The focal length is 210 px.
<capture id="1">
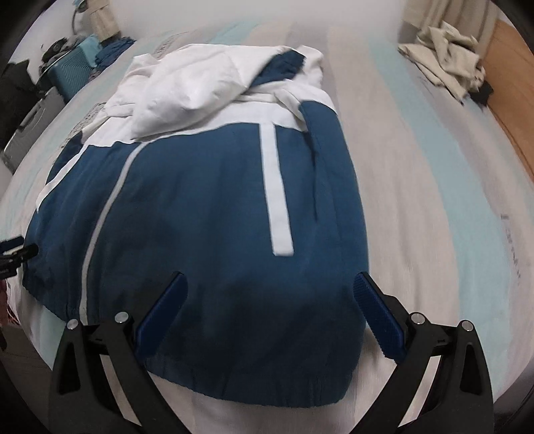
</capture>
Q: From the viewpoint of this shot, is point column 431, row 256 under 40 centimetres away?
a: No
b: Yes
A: b
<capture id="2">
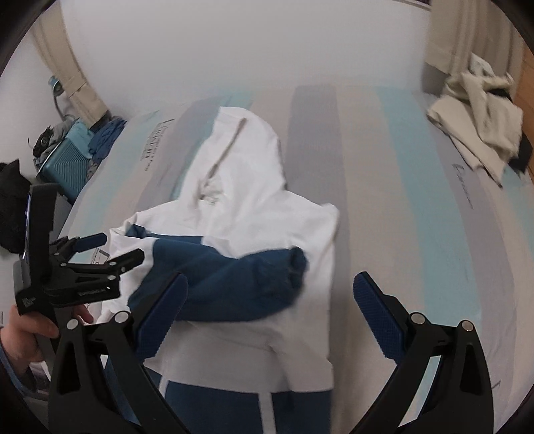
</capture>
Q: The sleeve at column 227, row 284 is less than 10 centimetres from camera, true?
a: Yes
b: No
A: b
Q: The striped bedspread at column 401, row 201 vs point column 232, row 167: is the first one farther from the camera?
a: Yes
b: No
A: b
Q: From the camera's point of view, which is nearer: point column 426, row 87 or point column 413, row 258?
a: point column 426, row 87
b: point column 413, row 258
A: b
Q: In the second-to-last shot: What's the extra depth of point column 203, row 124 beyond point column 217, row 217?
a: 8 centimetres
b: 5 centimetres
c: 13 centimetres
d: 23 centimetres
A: a
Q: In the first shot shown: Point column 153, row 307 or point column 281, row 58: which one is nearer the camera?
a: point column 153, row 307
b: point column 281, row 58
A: a
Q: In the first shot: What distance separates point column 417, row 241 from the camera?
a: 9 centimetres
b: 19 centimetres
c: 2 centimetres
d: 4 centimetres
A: b
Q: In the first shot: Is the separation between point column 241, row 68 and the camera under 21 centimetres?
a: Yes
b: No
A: b
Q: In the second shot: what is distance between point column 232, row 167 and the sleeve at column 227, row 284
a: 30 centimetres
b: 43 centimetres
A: a
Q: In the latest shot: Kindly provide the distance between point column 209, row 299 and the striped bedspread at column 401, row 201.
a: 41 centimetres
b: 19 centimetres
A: a
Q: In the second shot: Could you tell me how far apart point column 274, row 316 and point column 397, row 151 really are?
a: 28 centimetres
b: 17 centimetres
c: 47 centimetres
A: c
